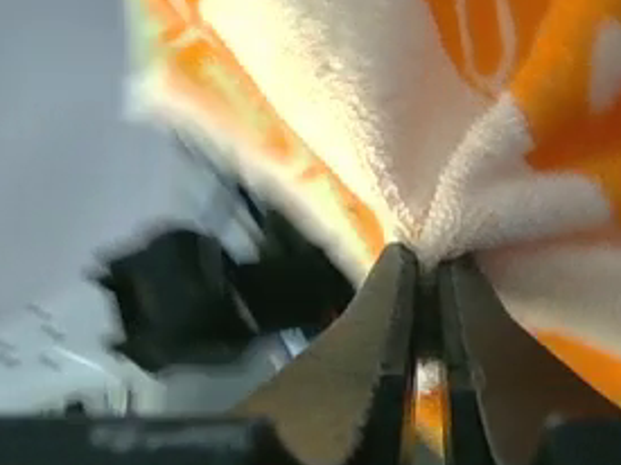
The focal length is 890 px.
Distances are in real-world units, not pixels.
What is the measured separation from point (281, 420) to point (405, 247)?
0.06 metres

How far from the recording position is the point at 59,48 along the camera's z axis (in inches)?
31.15

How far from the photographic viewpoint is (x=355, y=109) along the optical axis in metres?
0.15

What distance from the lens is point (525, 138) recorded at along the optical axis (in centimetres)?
14.7

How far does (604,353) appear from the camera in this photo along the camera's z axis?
0.491ft

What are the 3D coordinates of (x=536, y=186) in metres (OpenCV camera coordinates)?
(0.037, -0.008, 0.142)

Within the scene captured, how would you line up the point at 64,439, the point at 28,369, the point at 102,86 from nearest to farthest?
the point at 64,439
the point at 28,369
the point at 102,86

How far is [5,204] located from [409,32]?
0.76m

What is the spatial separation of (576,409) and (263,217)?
0.61m

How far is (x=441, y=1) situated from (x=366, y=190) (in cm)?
4.3

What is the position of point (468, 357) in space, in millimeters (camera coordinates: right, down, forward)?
(17, 13, 95)

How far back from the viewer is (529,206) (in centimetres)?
14.0

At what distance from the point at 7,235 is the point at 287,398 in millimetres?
837

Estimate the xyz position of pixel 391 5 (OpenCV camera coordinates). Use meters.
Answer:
(0.015, -0.041, 0.157)

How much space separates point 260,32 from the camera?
160 mm

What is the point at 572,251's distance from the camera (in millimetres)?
146

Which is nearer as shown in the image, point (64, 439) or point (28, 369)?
point (64, 439)

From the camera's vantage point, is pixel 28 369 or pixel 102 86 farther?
pixel 102 86

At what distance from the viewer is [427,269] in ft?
0.44

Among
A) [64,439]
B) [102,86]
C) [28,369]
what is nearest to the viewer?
[64,439]

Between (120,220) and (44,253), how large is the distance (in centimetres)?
7.7

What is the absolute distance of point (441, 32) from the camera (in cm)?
15.8
